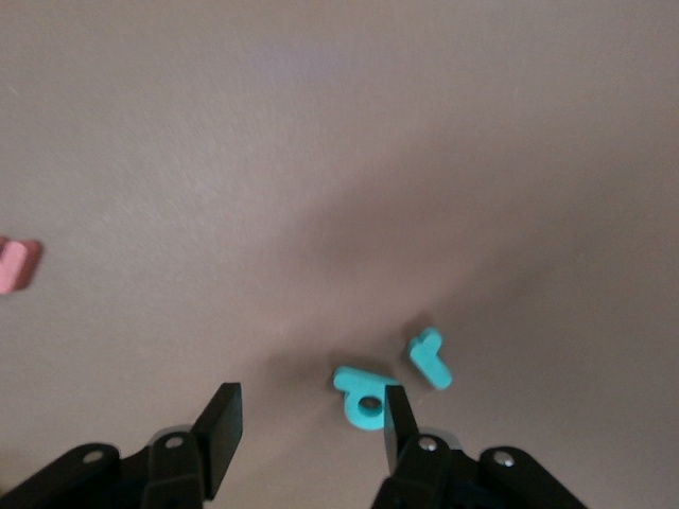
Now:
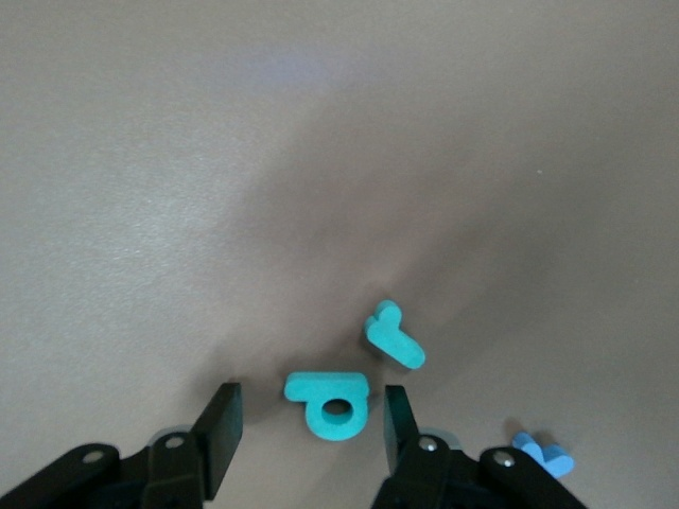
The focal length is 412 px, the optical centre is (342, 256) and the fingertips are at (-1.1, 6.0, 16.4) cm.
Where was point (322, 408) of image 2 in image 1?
[359, 400]
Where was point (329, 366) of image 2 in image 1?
[372, 368]
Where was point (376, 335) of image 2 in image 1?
[417, 355]
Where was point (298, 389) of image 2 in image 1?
[344, 381]
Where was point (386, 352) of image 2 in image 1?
[421, 369]
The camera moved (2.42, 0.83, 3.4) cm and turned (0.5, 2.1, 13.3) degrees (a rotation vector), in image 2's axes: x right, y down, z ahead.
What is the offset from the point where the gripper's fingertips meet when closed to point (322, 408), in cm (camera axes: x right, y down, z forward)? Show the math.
Match in image 1: (359, 400)
Lens distortion: small
Without the rotation = (359, 400) rotated by (-0.5, -2.1, -13.3) degrees = (377, 398)
Disparity in x = 377 − 322 = 55 px
Pixels from centre = 377 − 342 = 35 px
Depth = (focal length × move right − pixels from centre × move ahead) ÷ disparity = (412 × 2.42 − 35 × 3.4) ÷ 55 = (997.04 − 119) ÷ 55 = 878.04 ÷ 55 = 16.0 cm
Right of the camera = (x − centre x) × depth ÷ focal length = (322 − 342) × 16.0 ÷ 412 = -0.8 cm
Down from the camera = (y − centre y) × depth ÷ focal length = (408 − 256) × 16.0 ÷ 412 = 5.9 cm
Offset = (right, down, depth) − fingertips = (-0.8, 5.9, 16.0) − (-1.1, 6.0, 16.4) = (0.3, -0.1, -0.4) cm
Between the fingers? yes
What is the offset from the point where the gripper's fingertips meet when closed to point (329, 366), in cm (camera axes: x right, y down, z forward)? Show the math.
Match in image 1: (372, 368)
Lens distortion: small
Without the rotation = (372, 368) rotated by (-0.5, -2.1, -13.3) degrees = (382, 363)
Disparity in x = 382 − 329 = 53 px
Pixels from centre = 382 − 342 = 40 px
Depth = (focal length × move right − pixels from centre × move ahead) ÷ disparity = (412 × 2.42 − 40 × 3.4) ÷ 53 = (997.04 − 136) ÷ 53 = 861.04 ÷ 53 = 16.2 cm
Right of the camera = (x − centre x) × depth ÷ focal length = (329 − 342) × 16.2 ÷ 412 = -0.5 cm
Down from the camera = (y − centre y) × depth ÷ focal length = (366 − 256) × 16.2 ÷ 412 = 4.3 cm
Offset = (right, down, depth) − fingertips = (-0.5, 4.3, 16.2) − (-1.1, 6.0, 16.4) = (0.6, -1.7, -0.2) cm
Between the fingers? maybe
